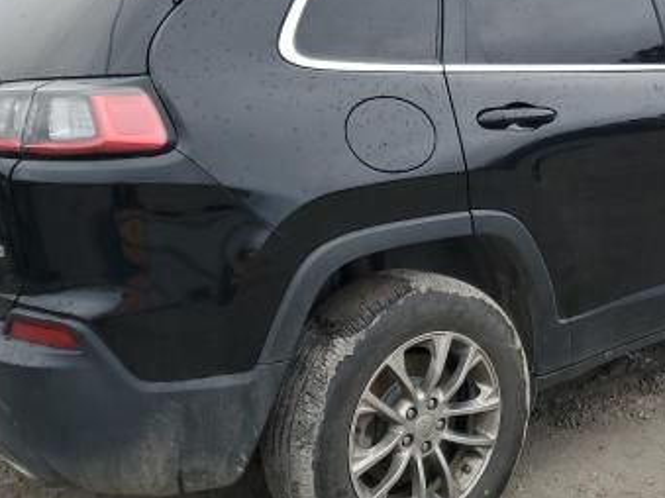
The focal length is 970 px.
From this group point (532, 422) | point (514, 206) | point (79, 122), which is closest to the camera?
point (79, 122)

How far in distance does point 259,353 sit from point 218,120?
561mm

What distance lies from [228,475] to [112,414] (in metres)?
0.34

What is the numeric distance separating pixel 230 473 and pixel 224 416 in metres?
0.17

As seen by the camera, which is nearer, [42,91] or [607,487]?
[42,91]

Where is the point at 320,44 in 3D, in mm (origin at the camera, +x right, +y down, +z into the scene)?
(-29, -520, 2453)

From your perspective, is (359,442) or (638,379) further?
(638,379)

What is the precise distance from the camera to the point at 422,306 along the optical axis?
8.26 ft

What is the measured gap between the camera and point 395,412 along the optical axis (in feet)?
8.40

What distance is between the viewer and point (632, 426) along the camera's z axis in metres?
3.37

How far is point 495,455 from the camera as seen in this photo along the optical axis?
2.73 m

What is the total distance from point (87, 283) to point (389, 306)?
0.73 meters

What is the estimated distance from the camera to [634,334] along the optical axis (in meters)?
3.08

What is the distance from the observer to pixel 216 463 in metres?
2.39

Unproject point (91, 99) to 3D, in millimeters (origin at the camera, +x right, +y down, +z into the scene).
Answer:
(-535, -336, 2208)

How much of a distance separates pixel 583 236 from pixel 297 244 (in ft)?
3.19

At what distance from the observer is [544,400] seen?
364cm

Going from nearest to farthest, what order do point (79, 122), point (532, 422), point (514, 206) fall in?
1. point (79, 122)
2. point (514, 206)
3. point (532, 422)

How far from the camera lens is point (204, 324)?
2275mm

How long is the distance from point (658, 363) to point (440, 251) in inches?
61.8

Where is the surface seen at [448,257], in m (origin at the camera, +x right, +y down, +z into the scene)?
(0.33, 0.03, 2.79)

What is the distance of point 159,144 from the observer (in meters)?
2.20
